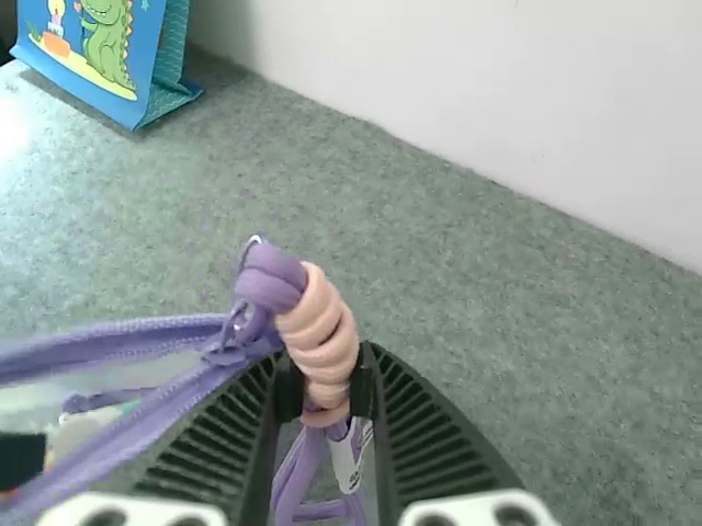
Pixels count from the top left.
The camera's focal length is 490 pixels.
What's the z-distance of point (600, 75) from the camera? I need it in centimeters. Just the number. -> 33.7
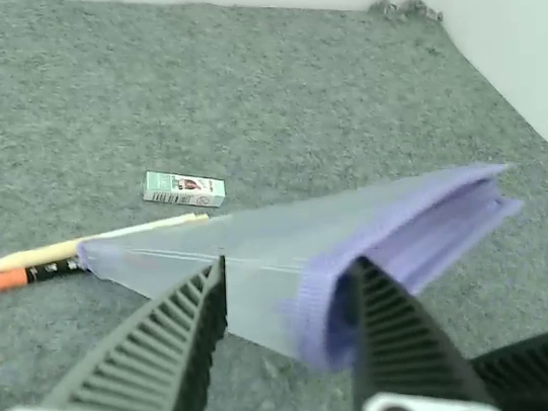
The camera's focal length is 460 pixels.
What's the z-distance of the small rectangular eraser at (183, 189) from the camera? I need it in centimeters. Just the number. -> 33.6
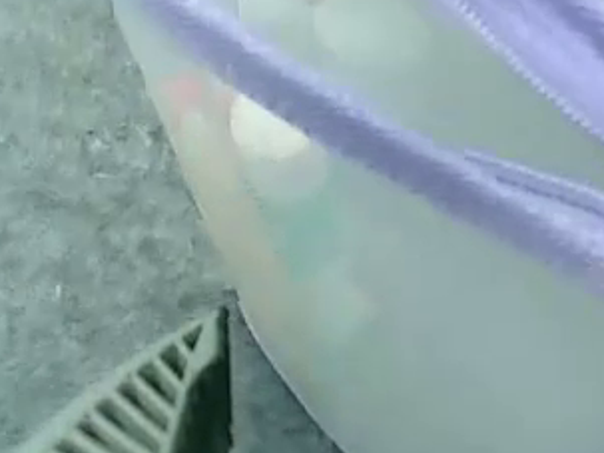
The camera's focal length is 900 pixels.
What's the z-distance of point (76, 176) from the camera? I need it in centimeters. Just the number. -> 31.3
